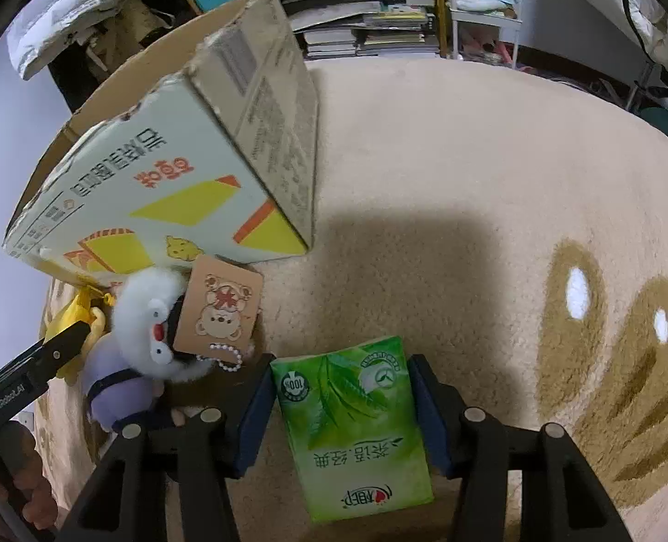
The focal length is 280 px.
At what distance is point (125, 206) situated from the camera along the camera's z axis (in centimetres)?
9.5

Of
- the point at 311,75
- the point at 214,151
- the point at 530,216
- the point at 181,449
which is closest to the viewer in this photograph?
the point at 181,449

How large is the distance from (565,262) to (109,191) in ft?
0.712

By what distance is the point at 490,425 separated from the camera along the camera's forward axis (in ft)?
0.209

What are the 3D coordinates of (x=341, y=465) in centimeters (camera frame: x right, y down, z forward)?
(0.2, 7.3, 8.8)

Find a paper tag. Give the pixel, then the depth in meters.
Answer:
[222, 311], 0.135 meters

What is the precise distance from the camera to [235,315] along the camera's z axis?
140 mm

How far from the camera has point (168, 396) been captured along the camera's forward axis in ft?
0.487

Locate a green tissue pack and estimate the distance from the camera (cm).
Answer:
[351,424], 9.3 cm

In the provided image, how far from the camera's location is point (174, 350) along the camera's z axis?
125 mm

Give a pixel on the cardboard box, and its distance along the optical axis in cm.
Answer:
(169, 180), 8.6 cm

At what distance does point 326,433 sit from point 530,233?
0.140 metres

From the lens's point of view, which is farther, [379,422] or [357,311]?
[357,311]

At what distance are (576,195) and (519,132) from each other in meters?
0.060

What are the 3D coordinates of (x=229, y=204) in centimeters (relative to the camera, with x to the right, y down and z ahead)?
(-4.1, -2.7, 10.5)

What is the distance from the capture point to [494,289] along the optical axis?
0.123m

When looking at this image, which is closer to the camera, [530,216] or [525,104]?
[530,216]

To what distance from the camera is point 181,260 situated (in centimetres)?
14.6

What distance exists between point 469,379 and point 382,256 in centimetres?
7.4

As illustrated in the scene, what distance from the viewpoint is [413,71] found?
197mm
